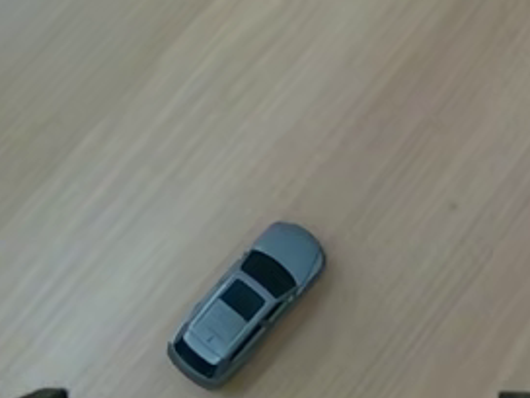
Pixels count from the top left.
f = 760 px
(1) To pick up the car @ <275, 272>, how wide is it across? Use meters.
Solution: 0.025m
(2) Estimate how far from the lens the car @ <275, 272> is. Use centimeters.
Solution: 27.5cm
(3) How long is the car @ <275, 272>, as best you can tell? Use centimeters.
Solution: 6.7cm
